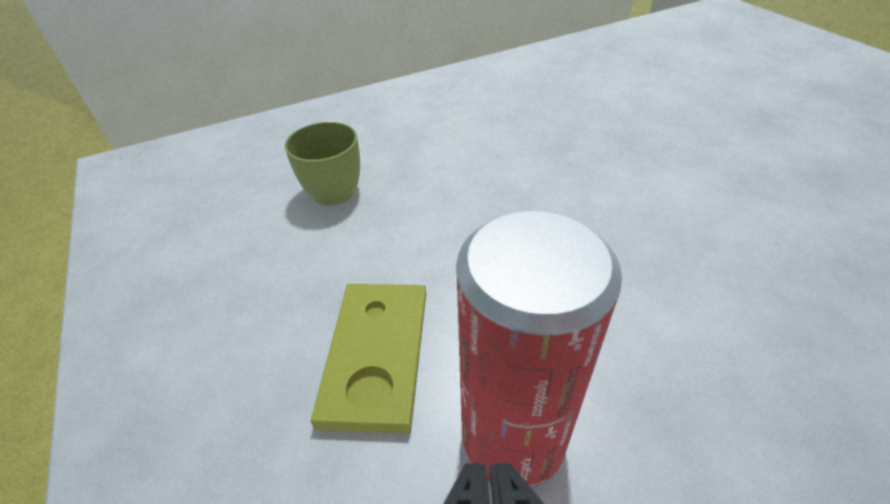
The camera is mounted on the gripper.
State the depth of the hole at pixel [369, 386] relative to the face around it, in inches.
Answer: 0.2
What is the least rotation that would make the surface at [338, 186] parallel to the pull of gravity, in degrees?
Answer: 11
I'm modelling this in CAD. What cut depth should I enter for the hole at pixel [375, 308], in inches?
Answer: 0.2
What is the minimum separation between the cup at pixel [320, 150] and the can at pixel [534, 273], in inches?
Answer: 7.6
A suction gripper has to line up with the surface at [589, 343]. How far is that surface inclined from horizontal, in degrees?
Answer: 90
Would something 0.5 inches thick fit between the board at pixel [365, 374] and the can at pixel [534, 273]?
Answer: yes
